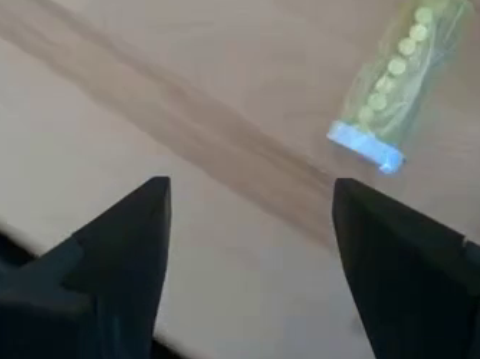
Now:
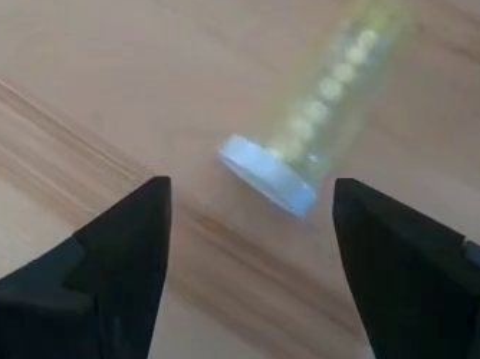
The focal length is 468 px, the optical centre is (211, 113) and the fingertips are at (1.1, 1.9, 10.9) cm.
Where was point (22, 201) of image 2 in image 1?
[150, 142]
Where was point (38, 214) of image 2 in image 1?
[161, 151]
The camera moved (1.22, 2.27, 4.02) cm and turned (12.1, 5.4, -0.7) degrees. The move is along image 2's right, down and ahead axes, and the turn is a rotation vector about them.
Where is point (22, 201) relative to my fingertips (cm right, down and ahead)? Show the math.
Match in image 1: (150, 142)
Lens distortion: small
Without the rotation = (150, 142) rotated by (-12.1, -5.4, 0.7) degrees = (100, 244)
Parallax in x = 100 − 22 = 78 px
Pixels from centre = 100 − 211 = -111 px
Depth = (focal length × move right − pixels from centre × move ahead) ÷ parallax = (468 × 1.22 − (-111) × 4.02) ÷ 78 = (570.96 − (-446.22)) ÷ 78 = 1017.18 ÷ 78 = 13.0 cm
Right of the camera = (x − centre x) × depth ÷ focal length = (22 − 211) × 13.0 ÷ 468 = -5.2 cm
Down from the camera = (y − centre y) × depth ÷ focal length = (201 − 113) × 13.0 ÷ 468 = 2.4 cm
From the fingertips = (right, down, depth) − fingertips = (-5.2, 2.4, 13.0) − (1.1, 1.9, 10.9) = (-6.3, 0.5, 2.1) cm
Between the fingers? no
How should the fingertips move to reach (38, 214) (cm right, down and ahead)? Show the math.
Match in image 1: (161, 151)
Lens distortion: small
Without the rotation = (161, 151) rotated by (-12.1, -5.4, 0.7) degrees = (112, 254)
Parallax in x = 112 − 38 = 74 px
Pixels from centre = 112 − 211 = -99 px
Depth = (focal length × move right − pixels from centre × move ahead) ÷ parallax = (468 × 1.22 − (-99) × 4.02) ÷ 74 = (570.96 − (-397.98)) ÷ 74 = 968.94 ÷ 74 = 13.1 cm
Right of the camera = (x − centre x) × depth ÷ focal length = (38 − 211) × 13.1 ÷ 468 = -4.8 cm
Down from the camera = (y − centre y) × depth ÷ focal length = (214 − 113) × 13.1 ÷ 468 = 2.8 cm
From the fingertips = (right, down, depth) − fingertips = (-4.8, 2.8, 13.1) − (1.1, 1.9, 10.9) = (-5.9, 0.9, 2.2) cm
Between the fingers? no
